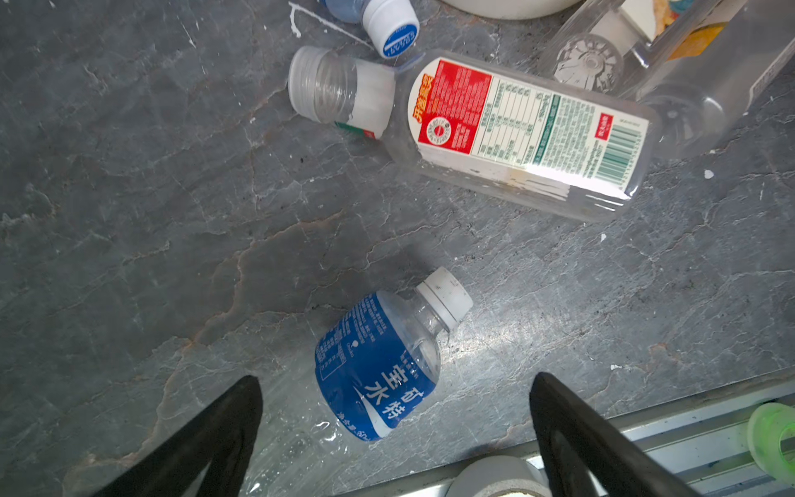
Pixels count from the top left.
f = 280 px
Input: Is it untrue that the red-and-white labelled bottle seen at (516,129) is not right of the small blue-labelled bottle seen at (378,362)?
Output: Yes.
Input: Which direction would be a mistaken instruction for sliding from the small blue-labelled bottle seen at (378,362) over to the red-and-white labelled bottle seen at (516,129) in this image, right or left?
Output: Left.
